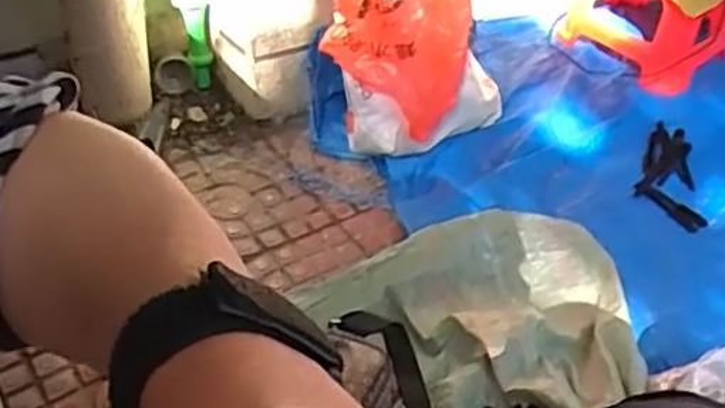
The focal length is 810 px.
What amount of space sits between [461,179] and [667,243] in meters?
0.343

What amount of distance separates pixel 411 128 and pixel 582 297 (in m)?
0.361

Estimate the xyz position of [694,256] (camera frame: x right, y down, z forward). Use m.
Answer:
(0.521, 0.083, 1.228)

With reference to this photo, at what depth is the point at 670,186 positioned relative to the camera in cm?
130.0

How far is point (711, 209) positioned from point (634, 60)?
369mm

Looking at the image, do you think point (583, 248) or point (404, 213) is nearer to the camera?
point (583, 248)

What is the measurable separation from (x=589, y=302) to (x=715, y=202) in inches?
14.40

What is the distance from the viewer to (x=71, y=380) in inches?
40.21

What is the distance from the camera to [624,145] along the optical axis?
4.548 ft

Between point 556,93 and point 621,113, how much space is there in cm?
12.9

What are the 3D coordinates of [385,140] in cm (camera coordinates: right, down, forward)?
(4.0, -10.3, 127.3)

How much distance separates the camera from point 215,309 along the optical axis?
0.210 m

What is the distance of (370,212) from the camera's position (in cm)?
122.9

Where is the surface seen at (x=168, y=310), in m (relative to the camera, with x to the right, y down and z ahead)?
(-0.049, 0.027, 0.215)

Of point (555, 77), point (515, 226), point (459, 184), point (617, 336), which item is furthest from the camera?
point (555, 77)

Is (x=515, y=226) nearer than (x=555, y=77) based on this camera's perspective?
Yes

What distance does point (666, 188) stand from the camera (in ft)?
4.268

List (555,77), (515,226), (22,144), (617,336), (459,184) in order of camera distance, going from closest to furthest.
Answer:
1. (22,144)
2. (617,336)
3. (515,226)
4. (459,184)
5. (555,77)

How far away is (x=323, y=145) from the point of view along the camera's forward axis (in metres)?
1.346

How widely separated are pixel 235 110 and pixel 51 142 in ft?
3.589

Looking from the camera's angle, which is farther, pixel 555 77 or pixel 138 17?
pixel 555 77

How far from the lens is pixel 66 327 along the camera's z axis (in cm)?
29.2

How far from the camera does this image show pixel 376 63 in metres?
1.210
